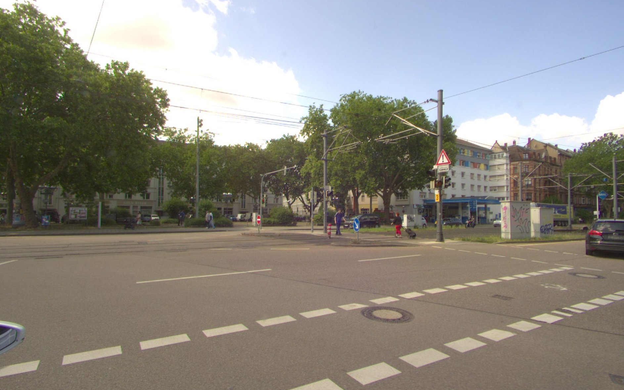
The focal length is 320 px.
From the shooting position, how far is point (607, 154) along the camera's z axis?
72.7 meters

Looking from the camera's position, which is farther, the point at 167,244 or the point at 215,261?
the point at 167,244

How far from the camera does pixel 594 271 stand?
30.7 feet

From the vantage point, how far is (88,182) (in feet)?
122

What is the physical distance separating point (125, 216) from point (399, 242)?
144ft

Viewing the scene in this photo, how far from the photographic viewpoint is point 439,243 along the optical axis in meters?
15.7

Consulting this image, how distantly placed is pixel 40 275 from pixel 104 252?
3869 mm

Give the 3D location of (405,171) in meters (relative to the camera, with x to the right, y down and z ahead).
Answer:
(13.84, -3.32, 47.91)

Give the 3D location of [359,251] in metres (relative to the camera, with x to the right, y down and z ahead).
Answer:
(1.86, 2.10, 12.60)

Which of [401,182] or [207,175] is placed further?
[207,175]

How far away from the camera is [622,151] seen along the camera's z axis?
72.6 m

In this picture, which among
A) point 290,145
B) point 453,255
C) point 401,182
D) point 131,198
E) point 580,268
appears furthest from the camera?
point 131,198

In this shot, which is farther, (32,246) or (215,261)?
(32,246)

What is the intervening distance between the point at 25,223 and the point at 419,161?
5345 centimetres

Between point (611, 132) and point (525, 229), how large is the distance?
287 feet

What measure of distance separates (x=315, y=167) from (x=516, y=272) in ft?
141

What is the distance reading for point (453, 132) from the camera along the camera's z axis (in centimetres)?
4967

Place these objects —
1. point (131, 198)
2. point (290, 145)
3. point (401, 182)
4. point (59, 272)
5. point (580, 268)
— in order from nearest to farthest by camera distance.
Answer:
1. point (59, 272)
2. point (580, 268)
3. point (401, 182)
4. point (290, 145)
5. point (131, 198)

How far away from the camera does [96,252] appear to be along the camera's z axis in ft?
36.5

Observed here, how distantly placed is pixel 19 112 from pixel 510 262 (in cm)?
3420

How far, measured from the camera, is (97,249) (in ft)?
39.3

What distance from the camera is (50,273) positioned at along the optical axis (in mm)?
7515

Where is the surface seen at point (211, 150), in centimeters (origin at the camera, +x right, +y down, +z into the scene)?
(-1897, -808, 6140)
